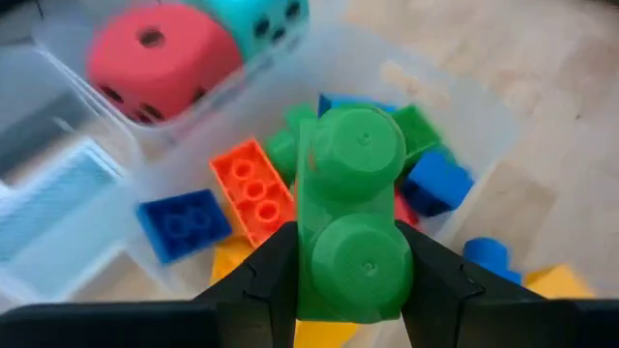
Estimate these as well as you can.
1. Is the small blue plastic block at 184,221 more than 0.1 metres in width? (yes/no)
No.
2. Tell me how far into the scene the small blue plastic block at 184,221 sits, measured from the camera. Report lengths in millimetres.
Estimated at 168 millimetres.
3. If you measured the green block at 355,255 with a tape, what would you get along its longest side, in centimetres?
Looks like 5.3 centimetres.
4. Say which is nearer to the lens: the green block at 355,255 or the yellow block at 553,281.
The closer one is the green block.
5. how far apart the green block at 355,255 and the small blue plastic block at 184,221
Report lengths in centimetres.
Just about 12.2 centimetres.
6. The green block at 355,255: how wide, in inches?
Close to 1.1 inches.
